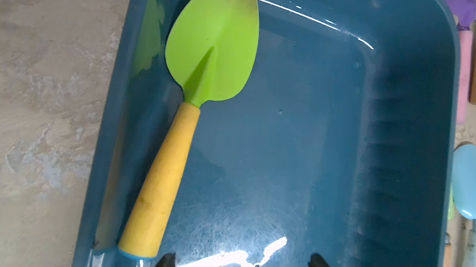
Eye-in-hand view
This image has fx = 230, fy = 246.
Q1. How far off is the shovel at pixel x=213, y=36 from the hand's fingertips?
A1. The shovel at pixel x=213, y=36 lies roughly 141 mm from the fingertips.

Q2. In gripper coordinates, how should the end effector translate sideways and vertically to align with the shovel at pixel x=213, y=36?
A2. To center the shovel at pixel x=213, y=36 on the tool axis, the gripper moves 25 mm to the left and 58 mm up.

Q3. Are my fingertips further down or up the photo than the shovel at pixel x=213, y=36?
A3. In the photo, the fingertips appear further down.

